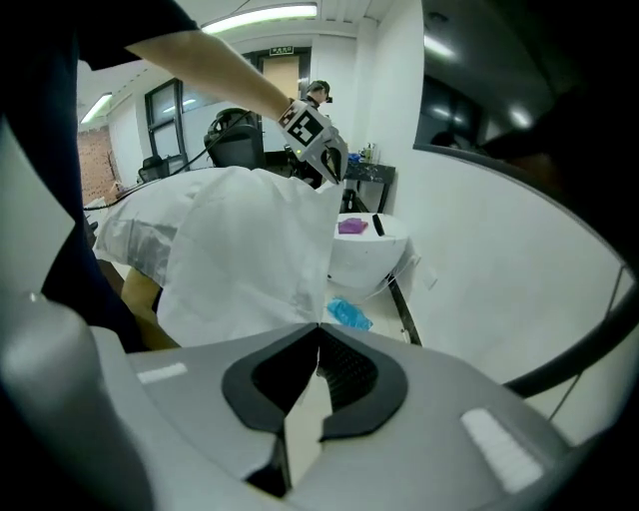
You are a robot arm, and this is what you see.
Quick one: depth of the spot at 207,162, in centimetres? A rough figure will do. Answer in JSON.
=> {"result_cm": 225}
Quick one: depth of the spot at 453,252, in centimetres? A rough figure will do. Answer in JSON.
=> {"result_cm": 59}
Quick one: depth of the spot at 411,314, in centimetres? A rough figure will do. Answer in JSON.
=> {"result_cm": 85}
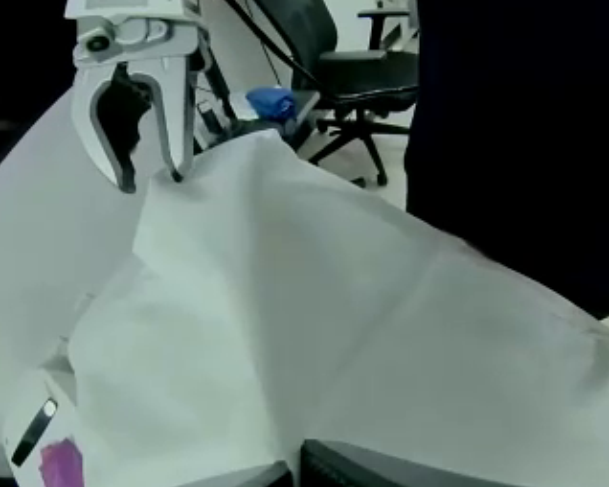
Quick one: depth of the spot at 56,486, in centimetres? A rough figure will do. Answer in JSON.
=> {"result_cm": 44}
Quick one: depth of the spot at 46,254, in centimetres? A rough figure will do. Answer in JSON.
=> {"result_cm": 74}
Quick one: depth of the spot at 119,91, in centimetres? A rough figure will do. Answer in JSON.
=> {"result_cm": 21}
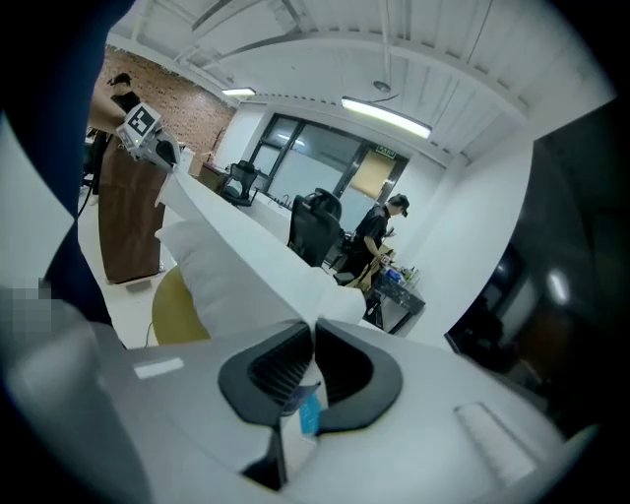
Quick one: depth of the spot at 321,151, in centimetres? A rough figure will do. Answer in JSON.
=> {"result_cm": 284}
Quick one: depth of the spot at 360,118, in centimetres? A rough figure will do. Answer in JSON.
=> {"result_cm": 208}
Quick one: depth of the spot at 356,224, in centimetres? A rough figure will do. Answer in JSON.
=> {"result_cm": 278}
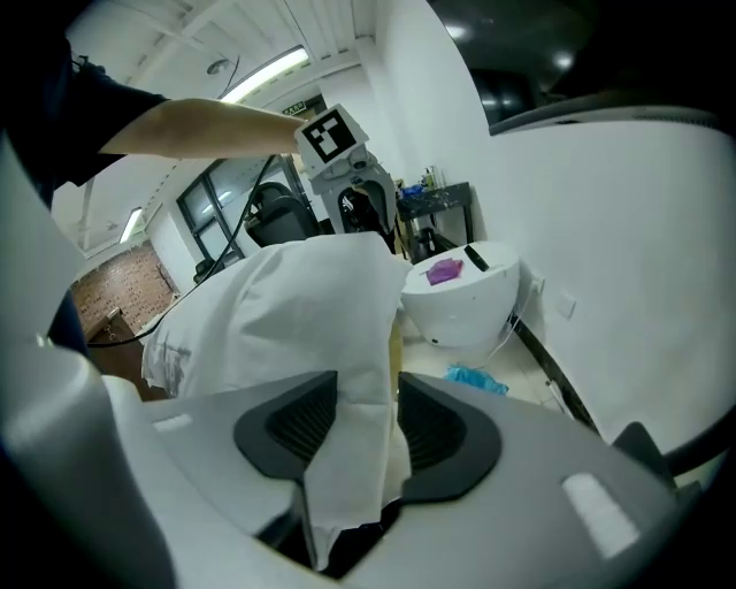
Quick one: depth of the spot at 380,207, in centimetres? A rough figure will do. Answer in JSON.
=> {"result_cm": 27}
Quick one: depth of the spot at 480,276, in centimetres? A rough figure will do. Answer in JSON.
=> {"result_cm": 69}
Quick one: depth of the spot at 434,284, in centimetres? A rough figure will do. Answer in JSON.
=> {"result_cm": 80}
